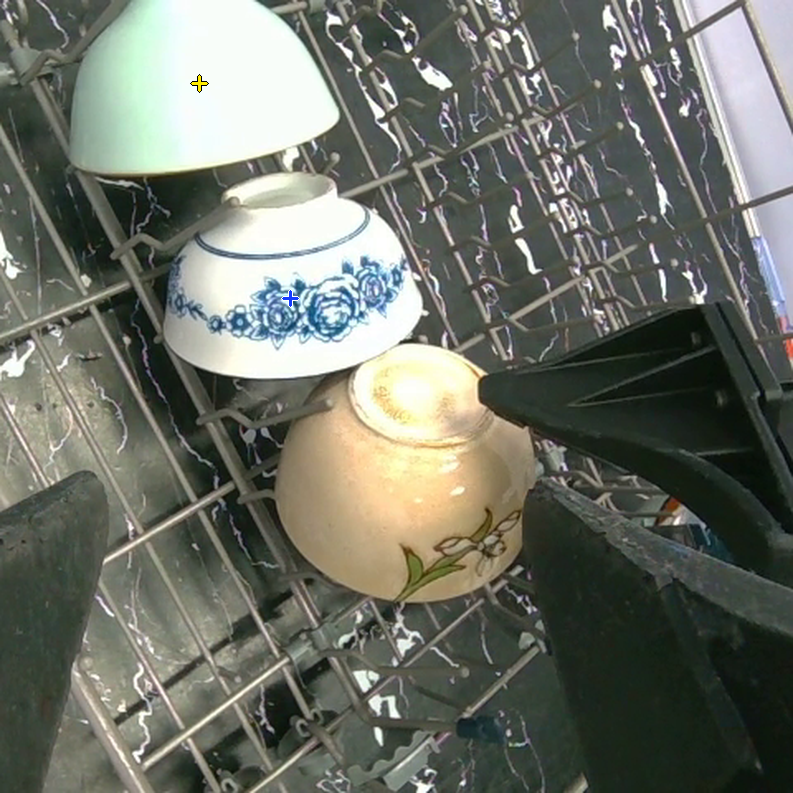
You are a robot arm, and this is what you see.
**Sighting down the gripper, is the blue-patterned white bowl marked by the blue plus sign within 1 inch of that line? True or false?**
false

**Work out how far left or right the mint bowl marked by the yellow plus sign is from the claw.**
left 1.7 inches

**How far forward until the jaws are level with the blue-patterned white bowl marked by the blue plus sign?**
4.9 inches

